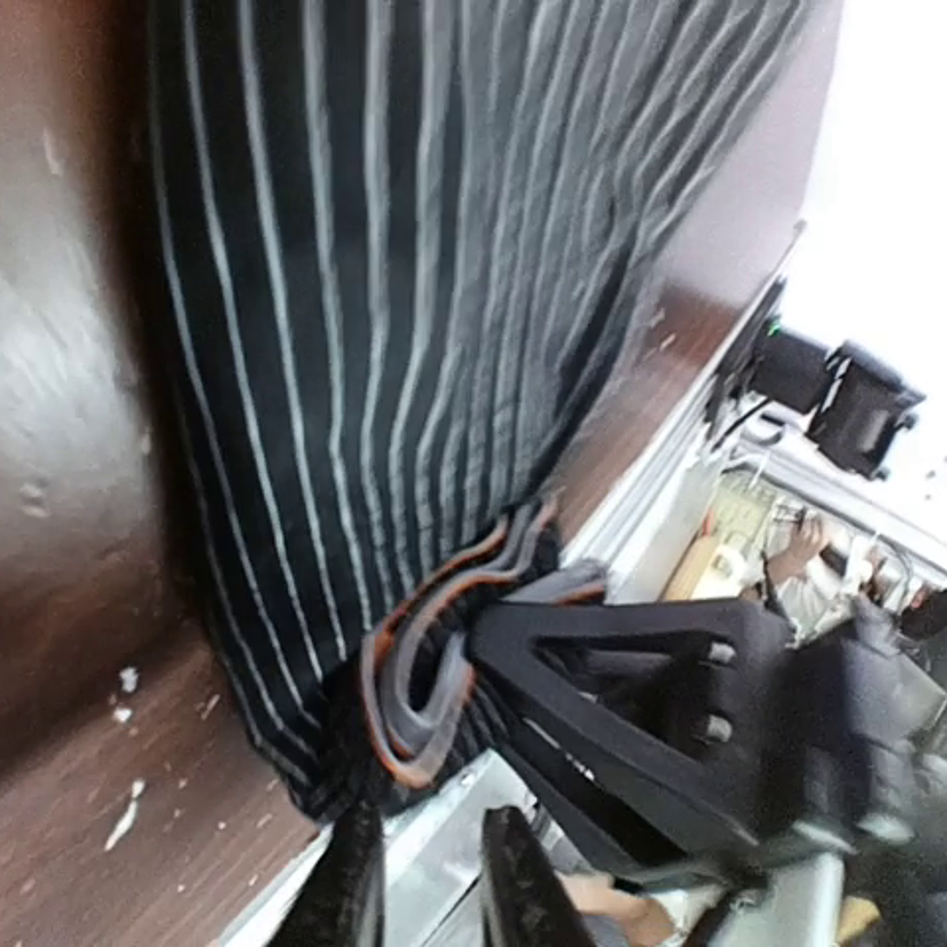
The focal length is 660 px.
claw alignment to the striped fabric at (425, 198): Left: 0.3 cm, then up: 8.8 cm.
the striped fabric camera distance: 8.5 cm.
